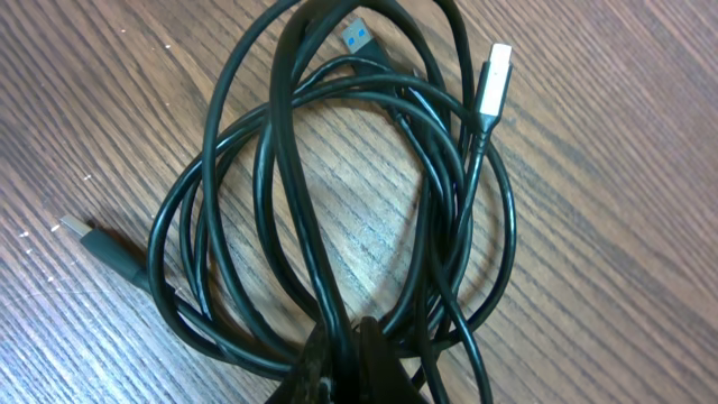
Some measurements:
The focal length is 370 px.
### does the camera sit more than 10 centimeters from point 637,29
Yes.

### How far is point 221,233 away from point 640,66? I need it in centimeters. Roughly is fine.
About 23 centimeters.

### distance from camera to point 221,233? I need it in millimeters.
About 131 millimeters.

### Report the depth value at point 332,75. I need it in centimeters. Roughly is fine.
About 17 centimeters.

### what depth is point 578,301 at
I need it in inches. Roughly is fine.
About 7 inches.

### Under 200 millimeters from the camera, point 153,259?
Yes.

